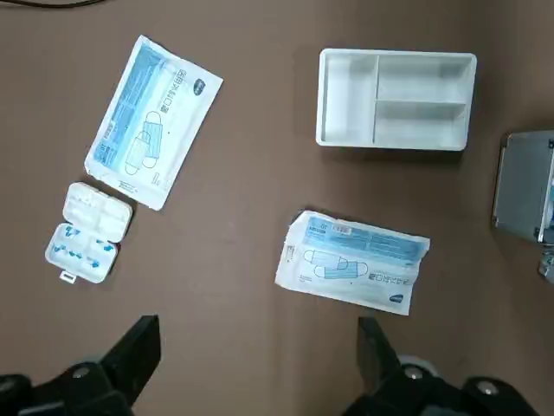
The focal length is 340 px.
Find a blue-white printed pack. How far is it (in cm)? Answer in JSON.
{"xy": [164, 95], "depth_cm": 54.1}
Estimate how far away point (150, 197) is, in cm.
57.4
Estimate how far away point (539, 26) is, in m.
0.52
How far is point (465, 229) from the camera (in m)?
0.58
